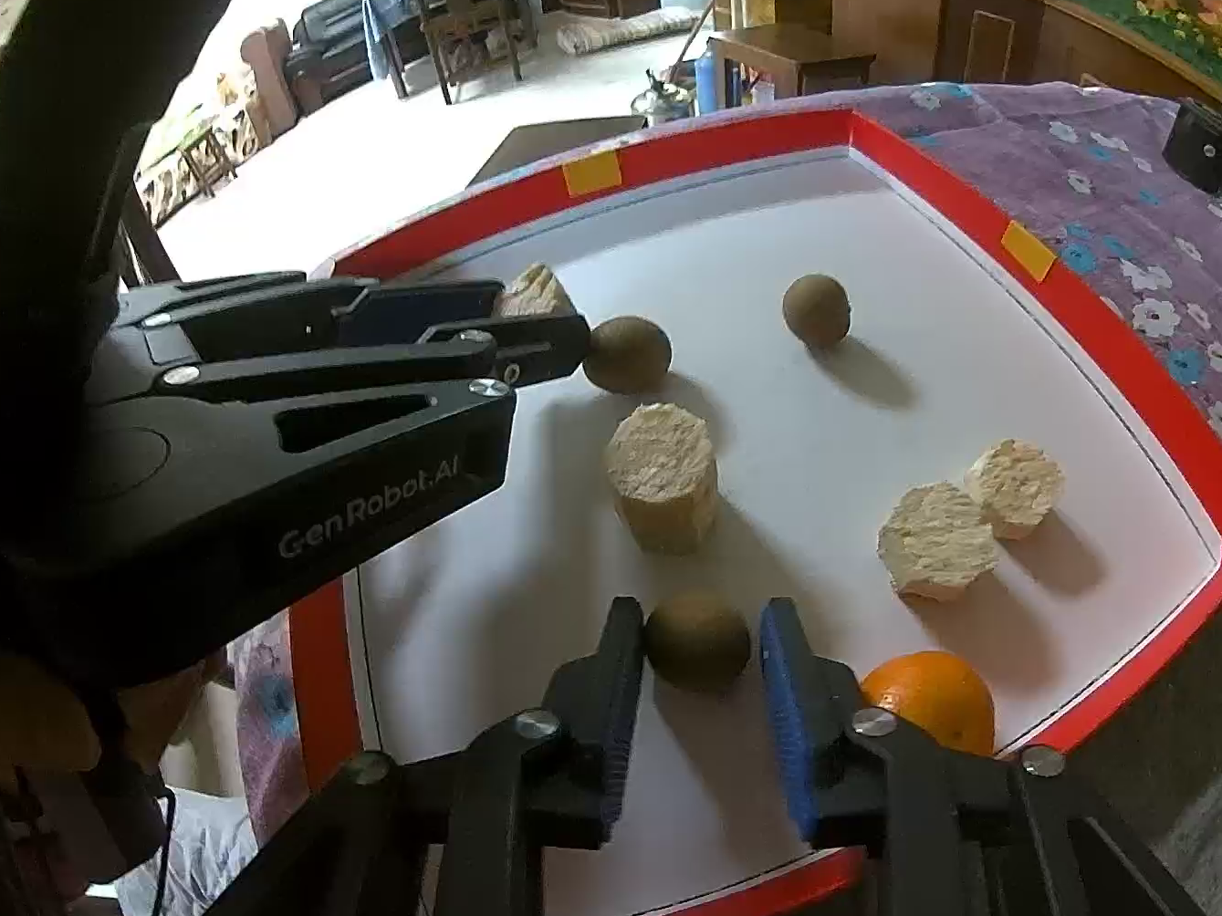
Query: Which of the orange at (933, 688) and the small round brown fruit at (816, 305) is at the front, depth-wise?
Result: the orange
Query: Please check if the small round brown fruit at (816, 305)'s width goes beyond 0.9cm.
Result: yes
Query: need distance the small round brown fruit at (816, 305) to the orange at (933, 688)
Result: 11.2cm
